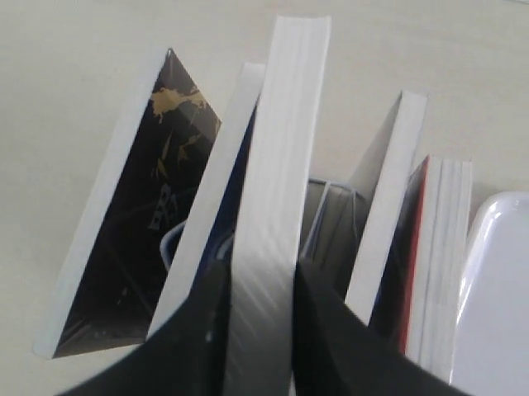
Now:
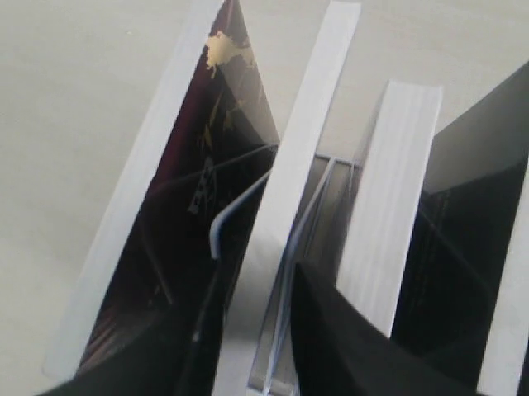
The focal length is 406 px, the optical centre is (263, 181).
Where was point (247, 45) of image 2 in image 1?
[195, 92]
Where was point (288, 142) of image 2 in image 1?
[211, 172]
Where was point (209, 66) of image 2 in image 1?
[156, 114]
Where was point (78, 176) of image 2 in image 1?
[77, 202]
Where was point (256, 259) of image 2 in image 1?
[185, 262]
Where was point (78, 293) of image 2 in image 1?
[55, 293]
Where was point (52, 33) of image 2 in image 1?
[51, 75]
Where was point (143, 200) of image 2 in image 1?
[103, 221]
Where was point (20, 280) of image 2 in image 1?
[28, 296]
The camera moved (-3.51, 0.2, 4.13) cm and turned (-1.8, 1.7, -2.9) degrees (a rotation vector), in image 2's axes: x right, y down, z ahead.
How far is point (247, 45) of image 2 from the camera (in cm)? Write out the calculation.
Match in image 1: (195, 92)
Lens distortion: small
Without the rotation = (195, 92) rotated by (1.8, -1.7, 2.9) degrees = (187, 74)
Shift in x = 187 - 247 = -60 px
Pixels from centre = 187 - 263 = -76 px
Depth = (focal length × move right - pixels from centre × move ahead) / shift = (406 × (-3.51) - (-76) × 4.13) / (-60) = (-1425.06 - (-313.88)) / (-60) = -1111.18 / (-60) = 18.5 cm
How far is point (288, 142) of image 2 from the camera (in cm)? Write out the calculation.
Match in image 1: (211, 172)
Lens distortion: small
Without the rotation = (211, 172) rotated by (1.8, -1.7, 2.9) degrees = (199, 156)
Shift in x = 199 - 288 = -89 px
Pixels from centre = 199 - 263 = -64 px
Depth = (focal length × move right - pixels from centre × move ahead) / shift = (406 × (-3.51) - (-64) × 4.13) / (-89) = (-1425.06 - (-264.32)) / (-89) = -1160.74 / (-89) = 13.0 cm
